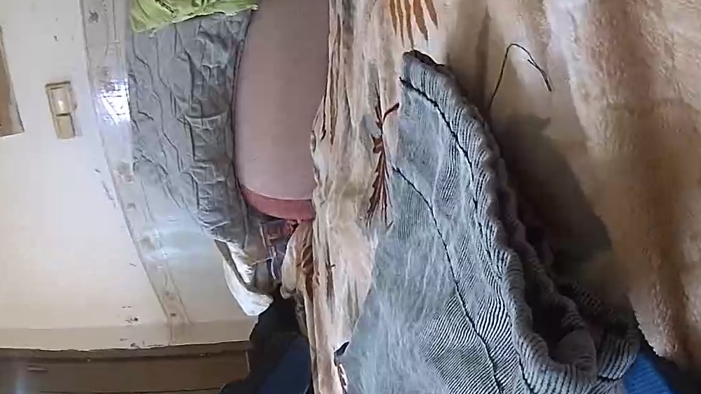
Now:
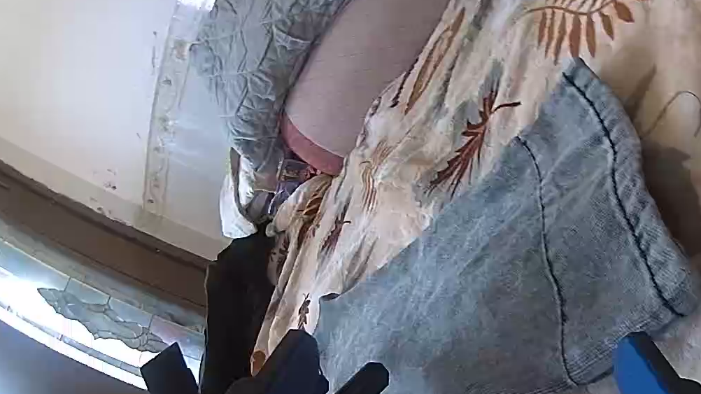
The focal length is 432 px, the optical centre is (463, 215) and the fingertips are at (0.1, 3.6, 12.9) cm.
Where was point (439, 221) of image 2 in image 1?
[379, 262]
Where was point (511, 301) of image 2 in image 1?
[452, 362]
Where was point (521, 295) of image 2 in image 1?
[458, 355]
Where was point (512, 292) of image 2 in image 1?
[449, 350]
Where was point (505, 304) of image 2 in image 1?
[448, 364]
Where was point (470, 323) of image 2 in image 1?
[429, 382]
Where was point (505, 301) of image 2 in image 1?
[447, 361]
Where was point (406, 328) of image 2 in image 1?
[395, 378]
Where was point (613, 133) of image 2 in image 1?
[460, 138]
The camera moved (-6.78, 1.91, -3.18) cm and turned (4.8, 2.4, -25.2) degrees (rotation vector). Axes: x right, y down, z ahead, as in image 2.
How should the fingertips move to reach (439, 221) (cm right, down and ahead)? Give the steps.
Same point in image 1: (379, 262)
Lens distortion: small
Without the rotation = (379, 262) rotated by (-4.8, -2.4, 25.2) degrees = (340, 253)
Parallax in x = 340 - 439 = -99 px
Pixels from centre = 340 - 463 = -123 px
Depth = (focal length · move right - pixels from centre · move ahead) / parallax = (432 · (-6.78) - (-123) · (-3.18)) / (-99) = (-2928.96 - 391.14) / (-99) = -3320.1 / (-99) = 33.5 cm
Right of the camera = (x - centre x) · depth / focal length = (439 - 463) · 33.5 / 432 = -1.9 cm
Down from the camera = (y - centre y) · depth / focal length = (221 - 215) · 33.5 / 432 = 0.5 cm
From the fingertips = (right, down, depth) - fingertips = (-1.9, 0.5, 33.5) - (0.1, 3.6, 12.9) = (-2.0, -3.1, 20.6) cm
If I closed now, would that point be between the fingertips? no
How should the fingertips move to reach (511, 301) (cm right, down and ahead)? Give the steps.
Same point in image 1: (452, 362)
Lens distortion: small
Without the rotation = (452, 362) rotated by (-4.8, -2.4, 25.2) degrees = (362, 380)
Parallax in x = 362 - 511 = -149 px
Pixels from centre = 362 - 463 = -101 px
Depth = (focal length · move right - pixels from centre · move ahead) / parallax = (432 · (-6.78) - (-101) · (-3.18)) / (-149) = (-2928.96 - 321.18) / (-149) = -3250.14 / (-149) = 21.8 cm
Right of the camera ≈ 2.5 cm
Down from the camera ≈ 4.5 cm
From the fingertips = (right, down, depth) - fingertips = (2.5, 4.5, 21.8) - (0.1, 3.6, 12.9) = (2.4, 0.9, 8.9) cm
If I closed now, would that point be between the fingertips? no
